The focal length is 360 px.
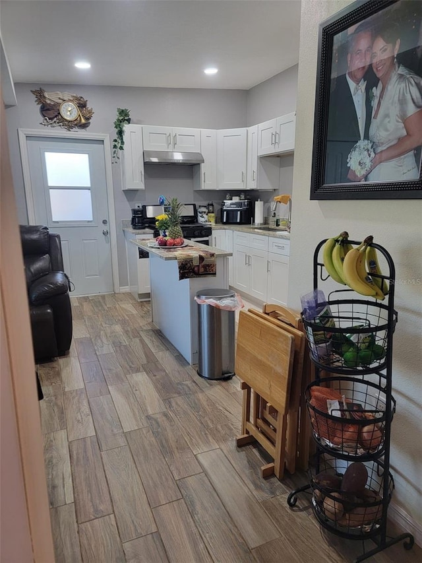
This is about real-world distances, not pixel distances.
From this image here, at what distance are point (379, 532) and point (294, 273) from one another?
1161mm

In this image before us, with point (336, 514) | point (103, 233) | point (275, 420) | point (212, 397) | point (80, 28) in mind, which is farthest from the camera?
point (103, 233)

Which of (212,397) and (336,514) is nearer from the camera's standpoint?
(336,514)

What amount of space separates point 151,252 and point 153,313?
1.01 metres

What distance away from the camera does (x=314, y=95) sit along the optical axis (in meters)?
1.63

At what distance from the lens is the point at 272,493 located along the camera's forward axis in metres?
1.67

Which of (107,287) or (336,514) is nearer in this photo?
(336,514)

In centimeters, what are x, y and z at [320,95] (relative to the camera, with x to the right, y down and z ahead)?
(48, -81, 156)

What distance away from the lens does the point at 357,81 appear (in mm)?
1398

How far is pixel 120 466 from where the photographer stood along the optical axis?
184 cm

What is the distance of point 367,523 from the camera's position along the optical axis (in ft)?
4.55

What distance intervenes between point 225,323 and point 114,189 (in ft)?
10.4

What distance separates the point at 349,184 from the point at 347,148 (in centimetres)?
15

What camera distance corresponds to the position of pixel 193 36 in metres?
3.23

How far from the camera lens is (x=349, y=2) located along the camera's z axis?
4.61ft

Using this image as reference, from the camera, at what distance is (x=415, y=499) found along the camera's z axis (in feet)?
4.59

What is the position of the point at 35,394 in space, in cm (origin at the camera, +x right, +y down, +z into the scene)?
(-34, 22, 69)

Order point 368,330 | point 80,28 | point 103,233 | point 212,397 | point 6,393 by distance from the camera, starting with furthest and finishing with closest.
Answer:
point 103,233 > point 80,28 > point 212,397 > point 368,330 > point 6,393

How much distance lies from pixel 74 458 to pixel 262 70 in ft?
14.5

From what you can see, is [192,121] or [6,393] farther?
[192,121]

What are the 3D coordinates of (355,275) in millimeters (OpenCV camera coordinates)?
(504, -21, 1239)

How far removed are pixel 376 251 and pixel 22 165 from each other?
453cm

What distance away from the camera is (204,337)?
2645mm
